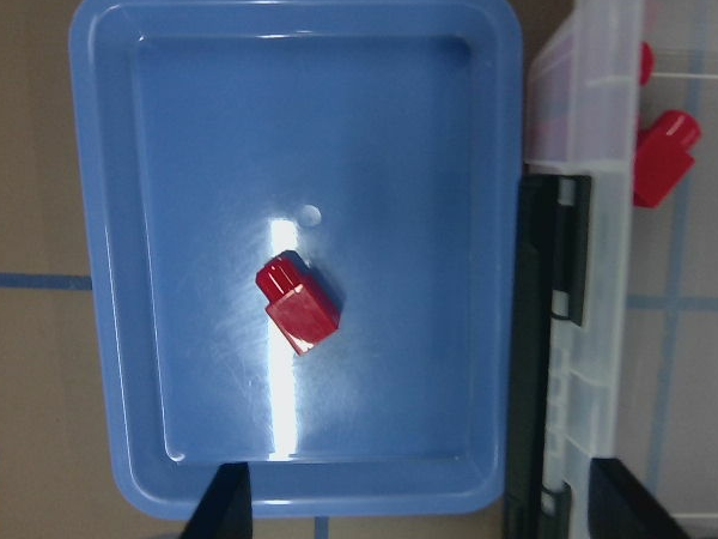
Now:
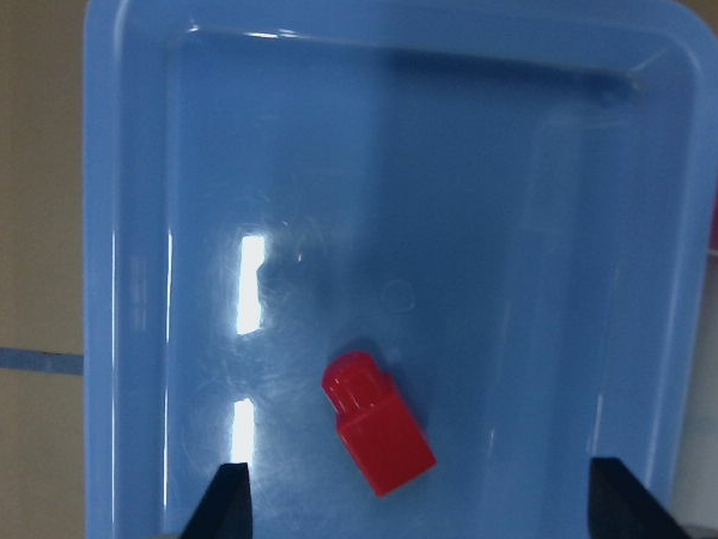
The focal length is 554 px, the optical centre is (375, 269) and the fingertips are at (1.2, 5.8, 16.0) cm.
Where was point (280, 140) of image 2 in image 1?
[213, 111]
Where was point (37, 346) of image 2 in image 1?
[64, 272]
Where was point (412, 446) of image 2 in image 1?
[320, 317]
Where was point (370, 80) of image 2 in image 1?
[273, 62]
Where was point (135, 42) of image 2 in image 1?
[104, 53]
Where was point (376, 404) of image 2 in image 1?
[292, 289]
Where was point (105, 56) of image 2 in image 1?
[85, 65]
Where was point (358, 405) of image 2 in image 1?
[282, 291]
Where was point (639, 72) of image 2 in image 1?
[464, 32]
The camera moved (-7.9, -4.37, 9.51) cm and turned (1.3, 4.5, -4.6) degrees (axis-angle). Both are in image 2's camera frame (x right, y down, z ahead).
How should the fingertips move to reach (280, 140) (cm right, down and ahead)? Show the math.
Match in image 1: (213, 111)
Lens distortion: small
With the camera's turn undone = (213, 111) rotated by (-1.3, -4.5, 4.6) degrees = (179, 106)
Parallax in x = 179 - 280 = -101 px
Pixels from centre = 179 - 375 = -196 px
Depth = (focal length * move right - pixels from centre * move ahead) / parallax = (554 * (-7.9) - (-196) * 9.51) / (-101) = (-4376.6 - (-1863.96)) / (-101) = -2512.64 / (-101) = 24.9 cm
Right of the camera = (x - centre x) * depth / focal length = (280 - 375) * 24.9 / 554 = -4.3 cm
Down from the camera = (y - centre y) * depth / focal length = (140 - 269) * 24.9 / 554 = -5.8 cm
Offset = (right, down, depth) - fingertips = (-4.3, -5.8, 24.9) - (1.2, 5.8, 16.0) = (-5.5, -11.6, 8.9) cm
If I closed now, would that point be between the fingertips? no
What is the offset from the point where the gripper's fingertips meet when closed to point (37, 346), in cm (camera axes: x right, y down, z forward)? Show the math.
Match in image 1: (64, 272)
Lens distortion: small
With the camera's turn undone = (64, 272) rotated by (-1.3, -4.5, 4.6) degrees = (4, 257)
Parallax in y = 257 - 346 = -89 px
Pixels from centre = 257 - 269 = -12 px
Depth = (focal length * move down - pixels from centre * move ahead) / parallax = (554 * (-4.37) - (-12) * 9.51) / (-89) = (-2420.98 - (-114.12)) / (-89) = -2306.86 / (-89) = 25.9 cm
Right of the camera = (x - centre x) * depth / focal length = (37 - 375) * 25.9 / 554 = -15.8 cm
Down from the camera = (y - centre y) * depth / focal length = (346 - 269) * 25.9 / 554 = 3.6 cm
Offset = (right, down, depth) - fingertips = (-15.8, 3.6, 25.9) - (1.2, 5.8, 16.0) = (-17.0, -2.2, 9.9) cm
If I closed now, would that point be between the fingertips? no
